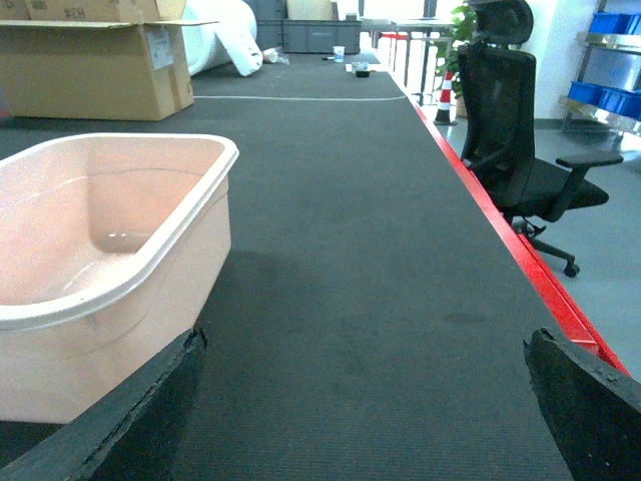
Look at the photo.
Distance the end effector must still advance to draw level with the box at (121, 291)?
about 11.5cm

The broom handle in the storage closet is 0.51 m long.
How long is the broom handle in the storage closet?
The broom handle is 0.51 m long.

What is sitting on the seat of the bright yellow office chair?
The office chair is black, and its seat is empty.

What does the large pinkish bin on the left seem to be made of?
Plastic

Is the box at (121, 291) on the gripper's right or left side?
left

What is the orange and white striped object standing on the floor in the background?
It looks like a traffic cone.

